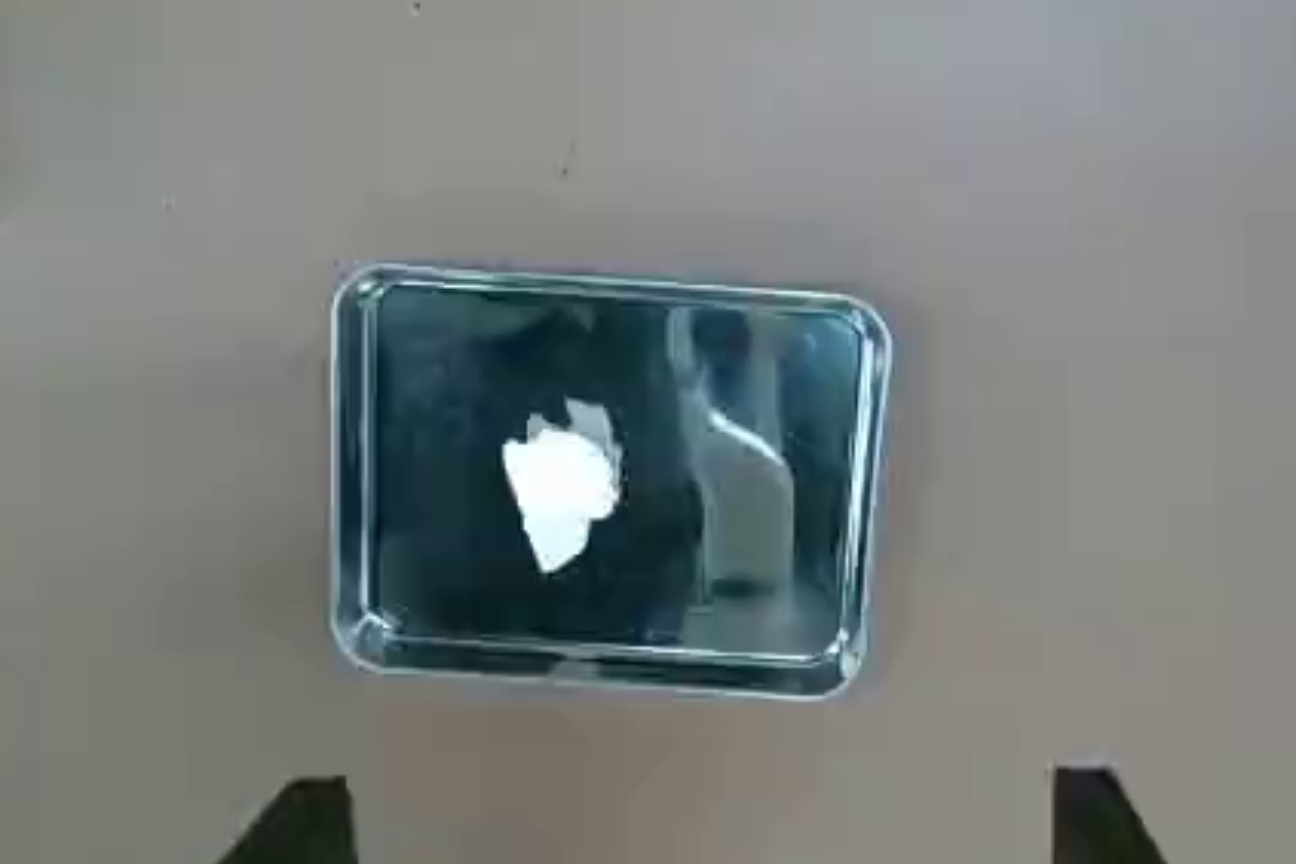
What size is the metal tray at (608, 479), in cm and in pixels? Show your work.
Physical size ≈ 26.7 cm
Opposite edges: (332, 462), (873, 498)
Size in pixels = √((873 - 332)² + (498 - 462)²) = 542 px
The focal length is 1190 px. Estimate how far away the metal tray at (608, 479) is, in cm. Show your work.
Depth = focal length × physical size / size in pixels = 1190 × 26.7 / 542 = 58.6 cm
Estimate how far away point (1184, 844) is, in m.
0.624
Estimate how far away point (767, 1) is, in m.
0.551
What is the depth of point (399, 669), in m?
0.602
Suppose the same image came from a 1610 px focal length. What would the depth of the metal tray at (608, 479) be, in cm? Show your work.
Depth = focal length × physical size / size in pixels = 1610 × 26.7 / 542 = 79.3 cm
